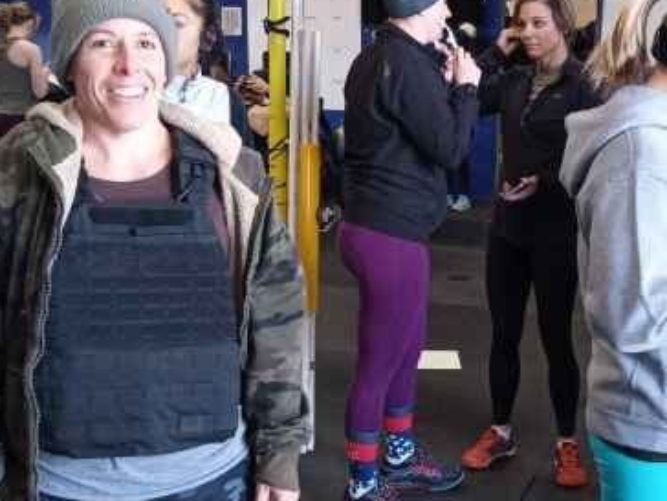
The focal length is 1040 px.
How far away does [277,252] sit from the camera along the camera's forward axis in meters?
1.62

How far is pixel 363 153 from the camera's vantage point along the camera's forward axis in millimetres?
2795

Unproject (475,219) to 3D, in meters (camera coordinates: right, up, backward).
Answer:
(1.12, 0.25, -8.11)

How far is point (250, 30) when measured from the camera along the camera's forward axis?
31.1 ft

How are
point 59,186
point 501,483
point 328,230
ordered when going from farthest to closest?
point 328,230
point 501,483
point 59,186

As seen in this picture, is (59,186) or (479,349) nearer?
(59,186)

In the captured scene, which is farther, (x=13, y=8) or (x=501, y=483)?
(x=13, y=8)

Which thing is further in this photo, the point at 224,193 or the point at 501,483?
the point at 501,483

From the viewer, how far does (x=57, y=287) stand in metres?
1.46

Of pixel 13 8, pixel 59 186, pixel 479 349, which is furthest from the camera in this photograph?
pixel 13 8

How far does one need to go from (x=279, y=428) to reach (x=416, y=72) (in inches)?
50.8

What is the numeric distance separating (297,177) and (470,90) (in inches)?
28.8

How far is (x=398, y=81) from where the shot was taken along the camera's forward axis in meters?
2.66

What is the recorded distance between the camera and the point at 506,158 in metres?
3.06

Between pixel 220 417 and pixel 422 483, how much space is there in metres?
1.76

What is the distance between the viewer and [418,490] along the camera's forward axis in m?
3.17

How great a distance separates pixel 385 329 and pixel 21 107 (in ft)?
12.1

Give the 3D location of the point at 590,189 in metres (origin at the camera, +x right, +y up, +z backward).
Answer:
(0.39, 0.09, -1.55)

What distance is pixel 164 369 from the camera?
4.88 ft

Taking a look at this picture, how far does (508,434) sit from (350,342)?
5.28 feet

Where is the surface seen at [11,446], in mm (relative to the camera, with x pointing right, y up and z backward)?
(-446, -275, -1540)

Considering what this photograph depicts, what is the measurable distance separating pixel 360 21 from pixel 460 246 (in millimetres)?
2862

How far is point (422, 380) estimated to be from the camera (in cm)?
430
